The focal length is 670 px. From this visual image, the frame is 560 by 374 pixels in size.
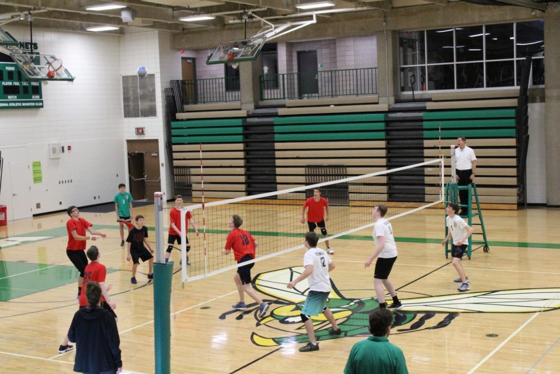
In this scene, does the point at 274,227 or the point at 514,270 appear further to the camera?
the point at 274,227

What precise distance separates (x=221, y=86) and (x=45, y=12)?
9.30 m

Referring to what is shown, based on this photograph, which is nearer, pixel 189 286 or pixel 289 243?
pixel 189 286

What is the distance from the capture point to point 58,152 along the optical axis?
80.3ft

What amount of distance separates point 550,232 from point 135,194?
16.5 meters

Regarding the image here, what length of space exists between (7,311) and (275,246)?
654cm

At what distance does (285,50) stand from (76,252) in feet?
57.3

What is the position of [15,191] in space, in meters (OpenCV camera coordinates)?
(-9.11, 0.14, 23.11)

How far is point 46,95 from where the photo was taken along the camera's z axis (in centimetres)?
2400

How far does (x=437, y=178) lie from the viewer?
72.0 feet

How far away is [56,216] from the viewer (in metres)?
24.0

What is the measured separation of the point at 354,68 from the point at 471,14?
611cm

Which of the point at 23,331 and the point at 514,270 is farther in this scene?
the point at 514,270

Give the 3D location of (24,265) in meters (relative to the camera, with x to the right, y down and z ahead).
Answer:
(-6.03, 1.86, 15.84)

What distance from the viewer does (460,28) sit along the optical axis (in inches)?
882

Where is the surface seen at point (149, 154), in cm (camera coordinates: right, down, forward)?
(-523, -129, 2695)

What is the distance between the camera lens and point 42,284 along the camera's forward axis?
1389cm

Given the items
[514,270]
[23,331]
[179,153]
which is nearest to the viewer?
[23,331]

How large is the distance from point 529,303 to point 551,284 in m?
1.40

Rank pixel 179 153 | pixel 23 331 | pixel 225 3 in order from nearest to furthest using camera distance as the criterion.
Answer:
pixel 23 331 < pixel 225 3 < pixel 179 153

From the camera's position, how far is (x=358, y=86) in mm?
25688

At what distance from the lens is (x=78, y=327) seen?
22.0 ft

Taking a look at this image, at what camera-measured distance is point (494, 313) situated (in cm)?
1037
